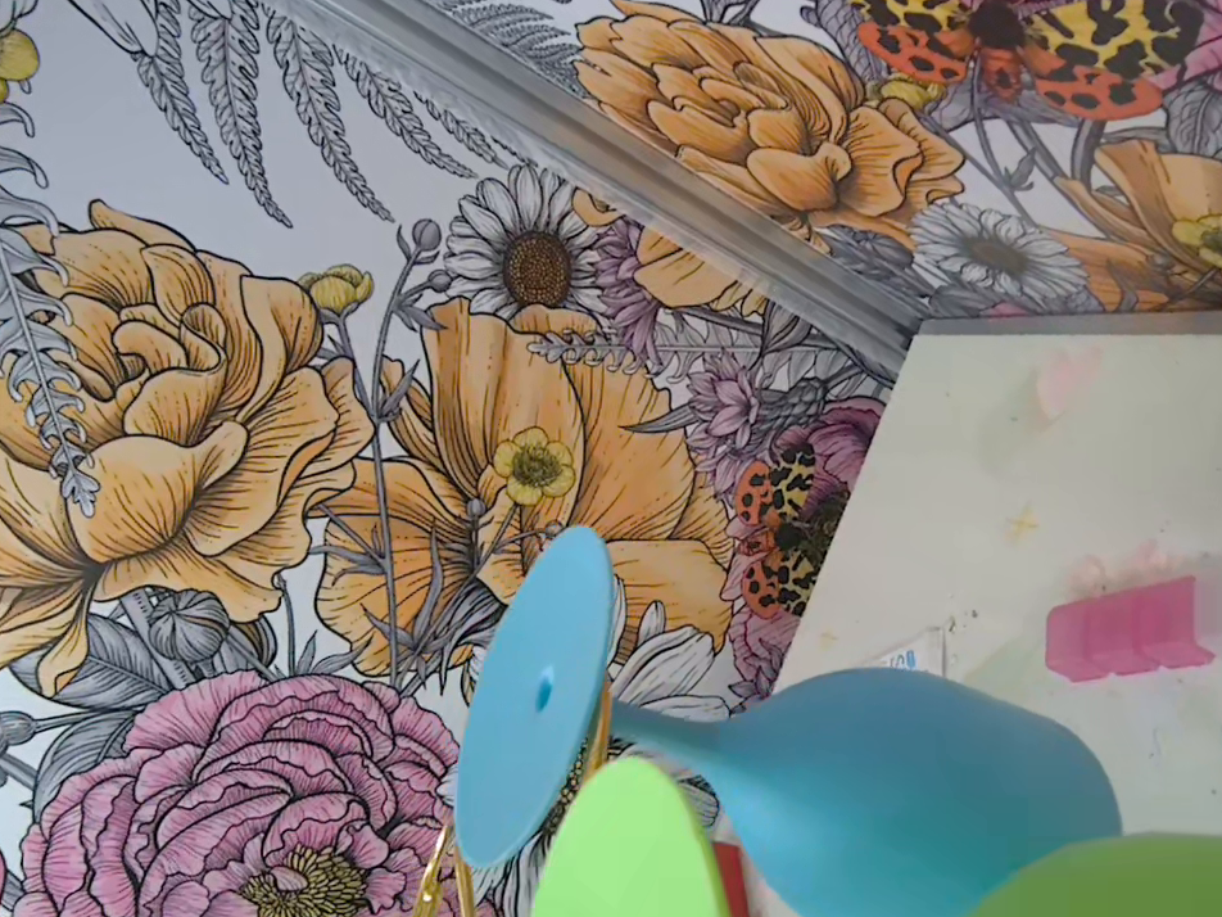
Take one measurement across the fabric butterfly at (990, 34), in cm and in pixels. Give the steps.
Physical span ~ 13.6 cm
Edge pixels: (861, 13), (1175, 65)
Apparent span = sqrt((1175 - 861)**2 + (65 - 13)**2) = 318 px
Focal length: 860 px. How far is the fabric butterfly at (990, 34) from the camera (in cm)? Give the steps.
Depth = focal length * physical span / apparent span = 860 * 13.6 / 318 = 36.8 cm
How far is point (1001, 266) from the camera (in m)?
0.582
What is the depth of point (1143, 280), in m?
0.516
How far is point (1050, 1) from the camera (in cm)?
33.8
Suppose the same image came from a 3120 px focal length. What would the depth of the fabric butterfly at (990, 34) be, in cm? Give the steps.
Depth = focal length * physical span / apparent span = 3120 * 13.6 / 318 = 133.4 cm
